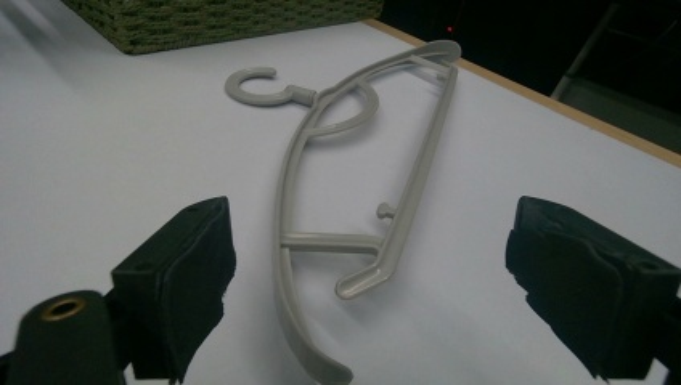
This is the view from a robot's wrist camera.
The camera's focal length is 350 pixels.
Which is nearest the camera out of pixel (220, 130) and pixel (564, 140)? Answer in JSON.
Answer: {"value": "pixel (220, 130)"}
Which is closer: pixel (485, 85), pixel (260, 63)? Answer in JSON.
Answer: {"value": "pixel (260, 63)"}
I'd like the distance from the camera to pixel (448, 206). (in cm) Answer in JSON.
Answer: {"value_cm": 23.6}
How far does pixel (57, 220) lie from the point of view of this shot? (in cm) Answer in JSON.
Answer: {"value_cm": 17.3}
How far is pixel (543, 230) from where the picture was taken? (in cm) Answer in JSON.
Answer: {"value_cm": 8.1}
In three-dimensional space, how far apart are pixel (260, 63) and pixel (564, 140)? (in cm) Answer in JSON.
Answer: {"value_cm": 31.0}
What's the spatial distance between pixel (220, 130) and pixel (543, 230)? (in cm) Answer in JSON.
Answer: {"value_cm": 22.5}
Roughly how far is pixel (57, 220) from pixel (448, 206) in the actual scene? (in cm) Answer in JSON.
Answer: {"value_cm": 22.4}
